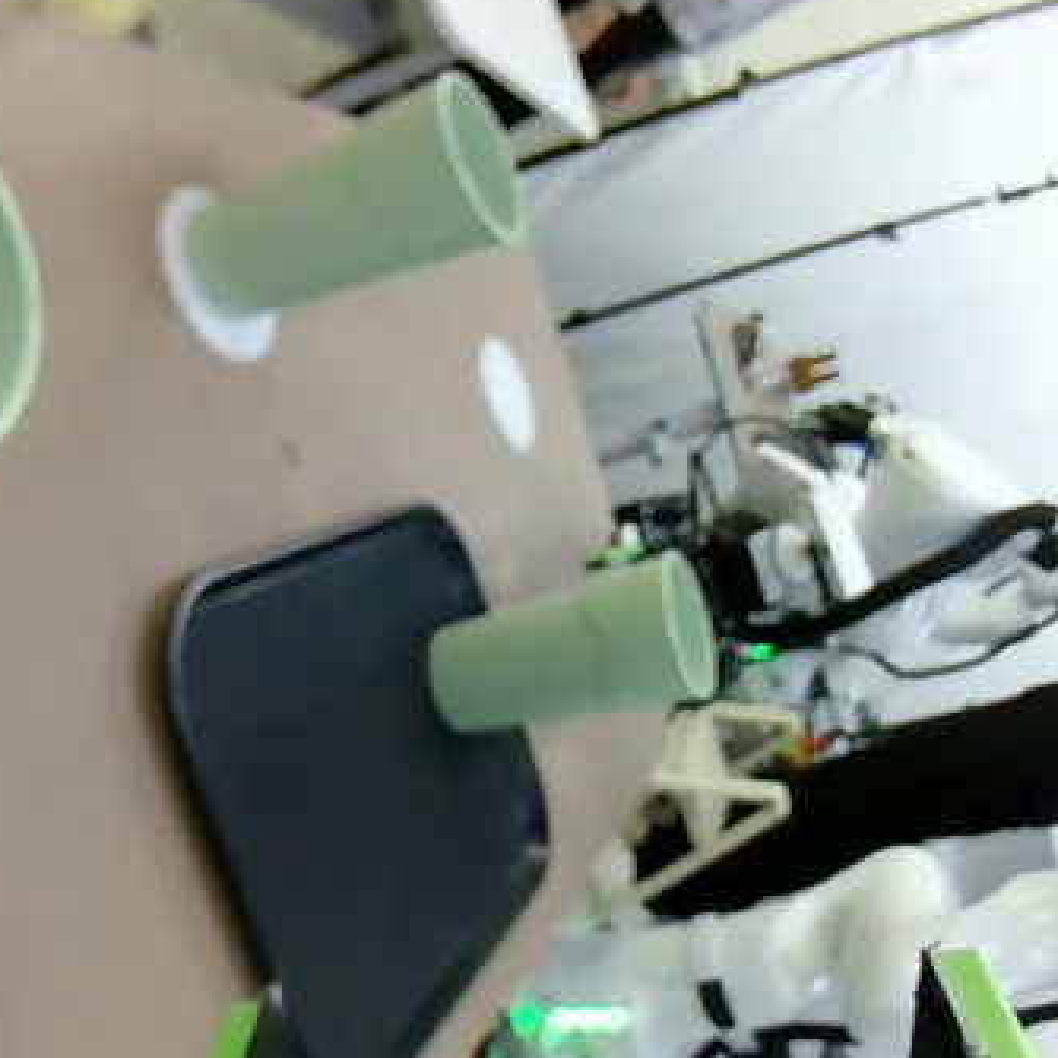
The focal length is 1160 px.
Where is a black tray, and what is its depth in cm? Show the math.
Position in the image: (378, 837)
Opposite edges: (291, 548), (436, 1021)
Span in pixels = sqrt((436 - 291)^2 + (1021 - 548)^2) = 495 px
Actual span: about 26.3 cm
Depth = focal length * actual span / span in pixels = 1160 * 26.3 / 495 = 61.6 cm
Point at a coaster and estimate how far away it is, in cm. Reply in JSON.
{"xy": [239, 337], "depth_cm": 59.4}
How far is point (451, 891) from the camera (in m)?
0.662
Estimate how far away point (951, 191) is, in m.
2.557
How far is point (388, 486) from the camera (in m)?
0.718
